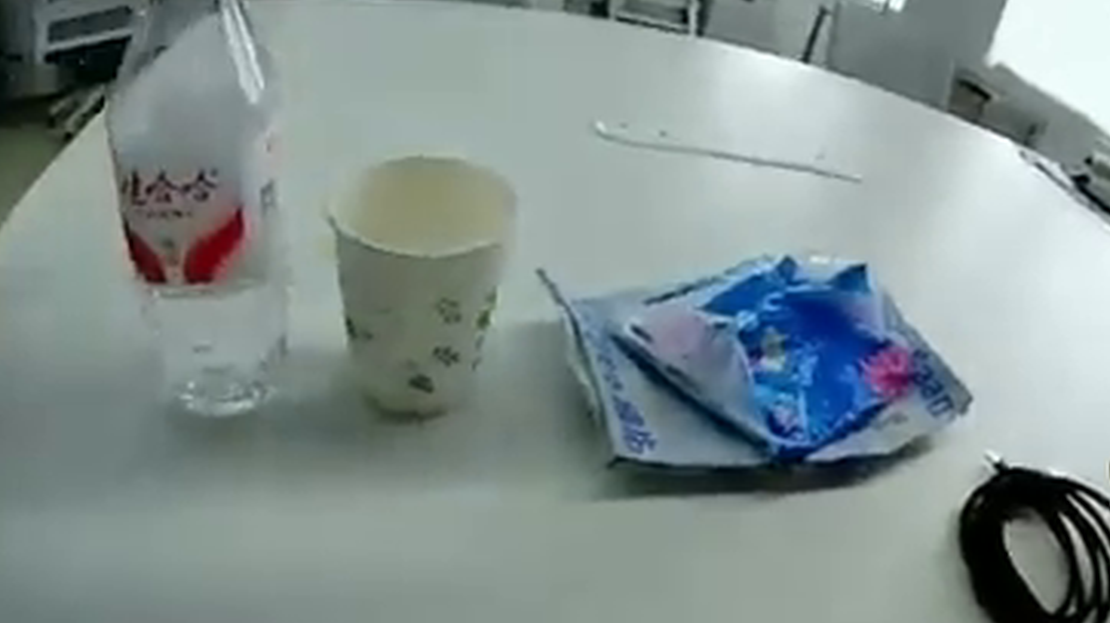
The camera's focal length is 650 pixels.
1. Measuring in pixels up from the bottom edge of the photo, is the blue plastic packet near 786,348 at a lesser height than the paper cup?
yes
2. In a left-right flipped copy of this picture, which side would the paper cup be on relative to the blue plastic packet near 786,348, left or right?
right
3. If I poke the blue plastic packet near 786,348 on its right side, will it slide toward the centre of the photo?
yes
